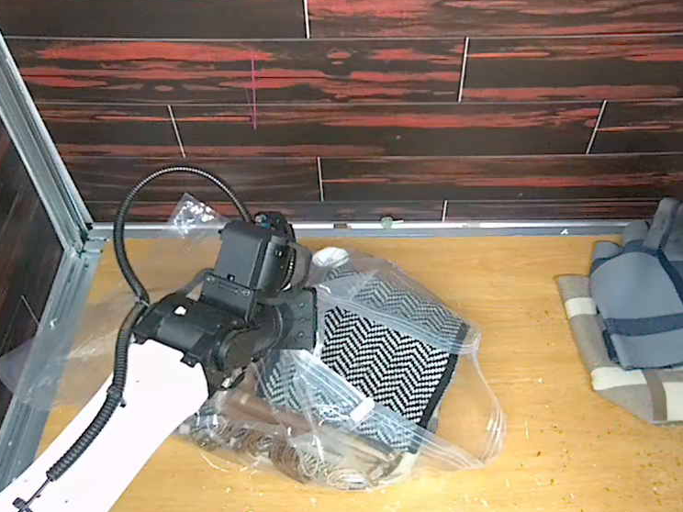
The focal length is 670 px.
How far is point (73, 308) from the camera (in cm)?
115.8
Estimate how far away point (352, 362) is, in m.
0.895
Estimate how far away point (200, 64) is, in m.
0.981
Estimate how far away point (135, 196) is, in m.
0.679
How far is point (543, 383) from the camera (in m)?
1.030
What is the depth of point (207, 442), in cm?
91.7
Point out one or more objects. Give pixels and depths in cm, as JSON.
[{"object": "black white herringbone scarf", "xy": [383, 360], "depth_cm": 89.7}, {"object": "clear plastic vacuum bag", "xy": [393, 385], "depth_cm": 88.0}]
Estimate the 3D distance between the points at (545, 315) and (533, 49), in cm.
41.5
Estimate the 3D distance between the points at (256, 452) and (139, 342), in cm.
42.6
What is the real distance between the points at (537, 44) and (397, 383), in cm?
52.2
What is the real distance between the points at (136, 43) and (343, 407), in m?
0.603
